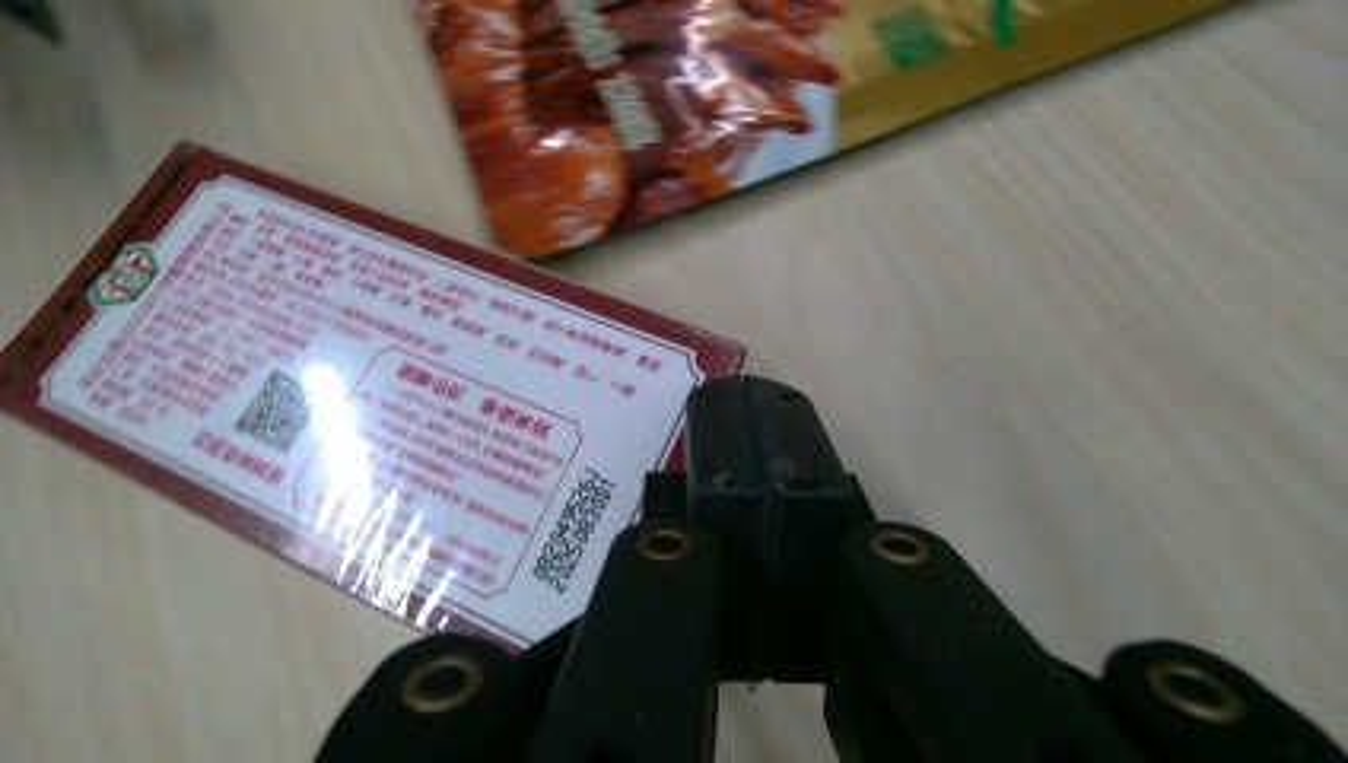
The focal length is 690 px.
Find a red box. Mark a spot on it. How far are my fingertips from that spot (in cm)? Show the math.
Where the fingertips would meet: at (727, 421), depth: about 11.2 cm
Red box: at (364, 430), depth: about 12.8 cm
Forward = object depth - fingertip depth = 12.8 - 11.2 = 1.6 cm
Right of the fingertips: about -6.6 cm
Down from the fingertips: about 0.3 cm
Straight-line distance = sqrt(forward^2 + right^2 + down^2) = sqrt(1.6^2 + (-6.6)^2 + 0.3^2) = 6.8 cm
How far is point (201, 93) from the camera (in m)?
0.174
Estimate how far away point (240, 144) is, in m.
0.166
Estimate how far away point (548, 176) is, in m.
0.146
